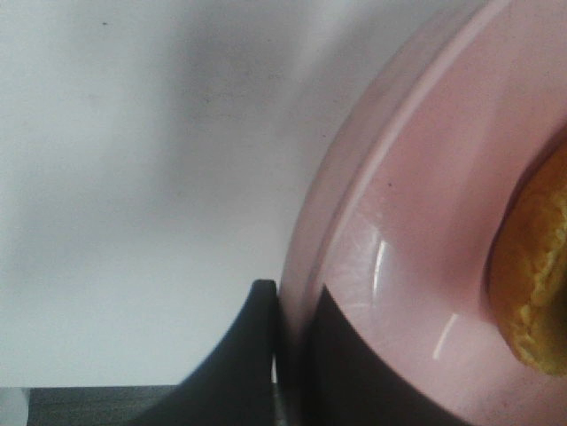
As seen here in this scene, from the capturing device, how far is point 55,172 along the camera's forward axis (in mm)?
149

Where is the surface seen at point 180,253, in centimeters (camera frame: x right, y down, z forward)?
(-4.1, 2.3, 17.6)

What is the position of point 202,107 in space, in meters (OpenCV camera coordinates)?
(-0.030, -0.032, 0.164)

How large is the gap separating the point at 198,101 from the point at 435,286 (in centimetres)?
10.3

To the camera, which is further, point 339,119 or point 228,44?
point 339,119

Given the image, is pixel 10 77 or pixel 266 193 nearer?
pixel 10 77

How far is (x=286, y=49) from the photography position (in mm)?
172

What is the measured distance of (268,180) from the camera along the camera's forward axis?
0.185 meters

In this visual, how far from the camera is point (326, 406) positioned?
6.5cm

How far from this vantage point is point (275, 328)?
0.336 ft

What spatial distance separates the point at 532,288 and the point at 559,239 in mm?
16

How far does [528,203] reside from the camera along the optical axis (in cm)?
13.1

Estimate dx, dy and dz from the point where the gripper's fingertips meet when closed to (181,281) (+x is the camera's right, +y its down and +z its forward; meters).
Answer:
(-0.042, 0.004, 0.060)

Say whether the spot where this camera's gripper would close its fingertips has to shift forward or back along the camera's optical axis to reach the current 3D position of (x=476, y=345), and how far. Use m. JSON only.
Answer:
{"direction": "forward", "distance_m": 0.021}

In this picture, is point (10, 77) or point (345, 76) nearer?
point (10, 77)

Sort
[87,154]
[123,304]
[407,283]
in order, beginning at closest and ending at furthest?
[407,283] < [87,154] < [123,304]

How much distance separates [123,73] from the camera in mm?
149

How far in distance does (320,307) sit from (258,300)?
0.014 meters

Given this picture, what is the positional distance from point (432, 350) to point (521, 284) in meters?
0.032

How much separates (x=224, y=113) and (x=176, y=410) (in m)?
0.123

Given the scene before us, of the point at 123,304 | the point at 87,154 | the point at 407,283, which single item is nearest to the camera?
the point at 407,283

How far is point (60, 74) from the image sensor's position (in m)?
0.141

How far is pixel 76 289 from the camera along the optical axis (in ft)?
0.535

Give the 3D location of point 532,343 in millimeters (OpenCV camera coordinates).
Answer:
(73, 44, 132)

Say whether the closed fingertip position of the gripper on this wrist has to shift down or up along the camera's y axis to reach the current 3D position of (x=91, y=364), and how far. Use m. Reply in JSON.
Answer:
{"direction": "down", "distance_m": 0.035}

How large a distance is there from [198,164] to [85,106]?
0.044 metres

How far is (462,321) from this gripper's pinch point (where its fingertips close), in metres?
0.059
